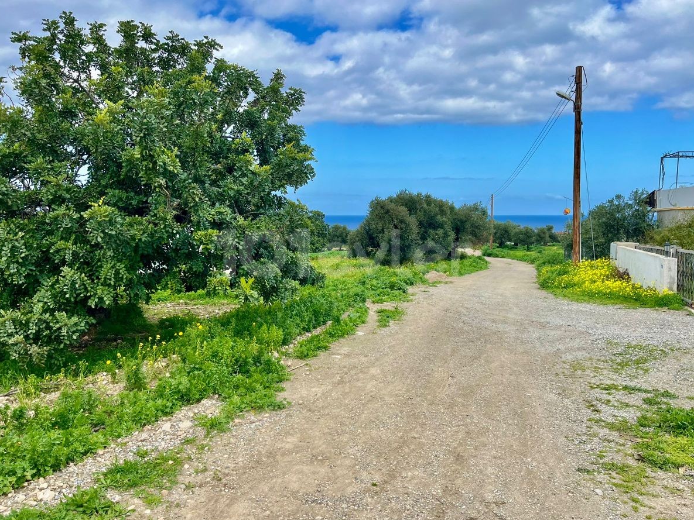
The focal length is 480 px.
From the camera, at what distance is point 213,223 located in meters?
8.44

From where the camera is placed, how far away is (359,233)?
32.6 metres

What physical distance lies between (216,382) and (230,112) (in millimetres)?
5632

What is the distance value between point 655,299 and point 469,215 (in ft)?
82.4

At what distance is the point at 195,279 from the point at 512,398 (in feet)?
18.6

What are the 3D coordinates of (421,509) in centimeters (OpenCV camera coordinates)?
(64, 215, 422)

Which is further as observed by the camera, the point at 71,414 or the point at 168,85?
the point at 168,85

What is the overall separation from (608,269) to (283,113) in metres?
16.2

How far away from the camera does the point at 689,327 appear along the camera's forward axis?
11469 mm

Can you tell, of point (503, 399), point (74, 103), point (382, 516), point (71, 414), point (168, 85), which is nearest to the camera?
point (382, 516)

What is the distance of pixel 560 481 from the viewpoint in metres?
4.63

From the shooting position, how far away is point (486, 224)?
4102 cm

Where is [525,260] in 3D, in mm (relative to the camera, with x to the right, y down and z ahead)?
(18105, -5, 49541)

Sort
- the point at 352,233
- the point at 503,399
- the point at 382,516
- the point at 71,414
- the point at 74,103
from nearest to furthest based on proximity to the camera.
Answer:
1. the point at 382,516
2. the point at 71,414
3. the point at 503,399
4. the point at 74,103
5. the point at 352,233

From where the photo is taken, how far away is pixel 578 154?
74.9 ft

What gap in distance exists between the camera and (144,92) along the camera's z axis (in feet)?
31.7

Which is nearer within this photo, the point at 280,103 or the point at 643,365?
the point at 643,365

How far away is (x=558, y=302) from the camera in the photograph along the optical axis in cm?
1603

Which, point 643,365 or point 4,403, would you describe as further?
point 643,365

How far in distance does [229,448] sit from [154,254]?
4.00 m

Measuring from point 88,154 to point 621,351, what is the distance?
34.4 feet

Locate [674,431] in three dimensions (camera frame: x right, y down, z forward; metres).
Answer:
(3.72, 1.95, 5.57)

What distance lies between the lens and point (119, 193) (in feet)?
25.4
